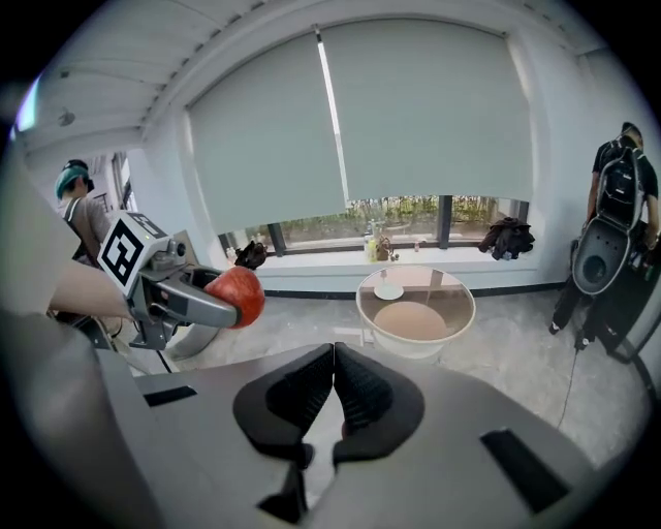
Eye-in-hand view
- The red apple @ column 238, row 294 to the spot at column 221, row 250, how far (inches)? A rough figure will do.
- 71 in
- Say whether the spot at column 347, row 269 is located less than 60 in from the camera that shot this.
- yep
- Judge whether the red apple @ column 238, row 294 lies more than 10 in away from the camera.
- nope
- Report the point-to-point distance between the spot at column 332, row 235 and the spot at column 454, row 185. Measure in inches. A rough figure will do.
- 38 in
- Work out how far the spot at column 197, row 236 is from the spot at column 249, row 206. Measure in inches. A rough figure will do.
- 27 in
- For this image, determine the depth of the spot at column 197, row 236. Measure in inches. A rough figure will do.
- 50 in
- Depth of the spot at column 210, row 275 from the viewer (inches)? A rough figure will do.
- 8 in
